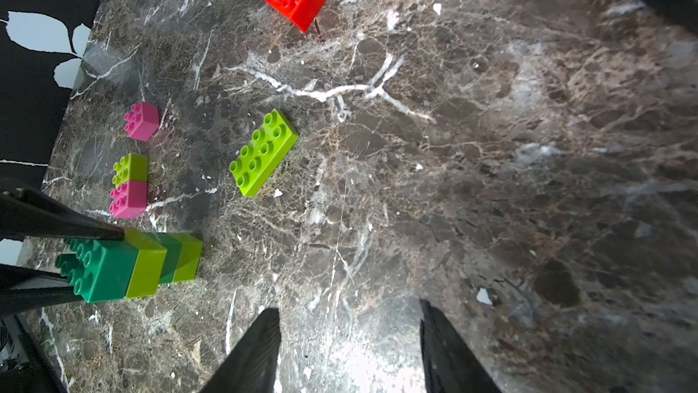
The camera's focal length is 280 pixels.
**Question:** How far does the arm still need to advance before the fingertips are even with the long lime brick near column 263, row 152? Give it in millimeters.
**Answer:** 135 mm ahead.

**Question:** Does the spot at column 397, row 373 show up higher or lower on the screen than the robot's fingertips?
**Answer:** In the picture, the spot at column 397, row 373 appears lower than the robot's fingertips.

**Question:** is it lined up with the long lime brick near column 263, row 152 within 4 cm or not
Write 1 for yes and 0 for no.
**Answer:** 0

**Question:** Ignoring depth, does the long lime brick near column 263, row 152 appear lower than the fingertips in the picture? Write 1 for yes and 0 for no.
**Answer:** 0.

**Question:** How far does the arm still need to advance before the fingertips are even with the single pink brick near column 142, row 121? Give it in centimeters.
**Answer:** The single pink brick near column 142, row 121: 24.5 cm.

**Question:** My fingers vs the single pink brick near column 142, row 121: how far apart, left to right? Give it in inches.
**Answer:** It comes to 9.6 in left.

